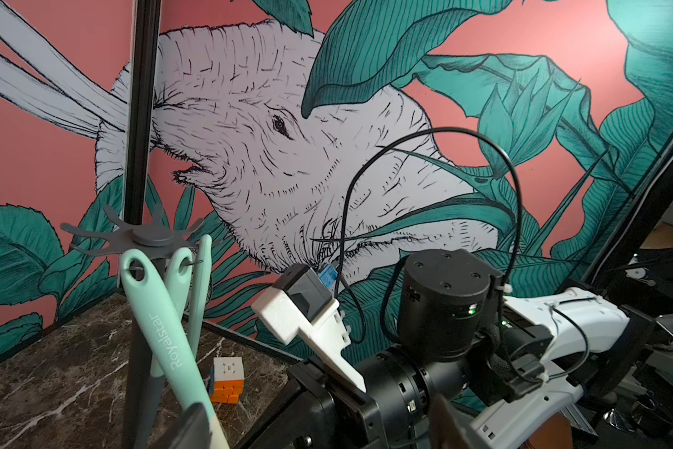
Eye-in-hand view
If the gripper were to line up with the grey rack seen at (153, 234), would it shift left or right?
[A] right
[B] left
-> [B] left
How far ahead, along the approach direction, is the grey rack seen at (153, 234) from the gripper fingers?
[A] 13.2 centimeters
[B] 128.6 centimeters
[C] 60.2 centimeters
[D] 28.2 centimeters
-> [A] 13.2 centimeters
